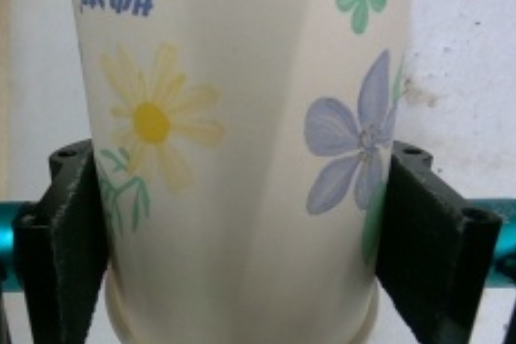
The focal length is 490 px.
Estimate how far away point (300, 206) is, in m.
0.08
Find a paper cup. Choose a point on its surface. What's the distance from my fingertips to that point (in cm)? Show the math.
Where the fingertips would meet: pixel (234, 228), depth ≈ 11.2 cm
Paper cup: pixel (237, 157), depth ≈ 7.6 cm
Ahead = object depth − fingertip depth = 7.6 − 11.2 = -3.6 cm
Right of the fingertips ≈ -0.2 cm
Down from the fingertips ≈ -1.3 cm
Distance = √(ahead² + right² + down²) = √((-3.6)² + (-0.2)² + (-1.3)²) = 3.8 cm
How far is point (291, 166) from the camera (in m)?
0.08
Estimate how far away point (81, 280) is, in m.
0.09
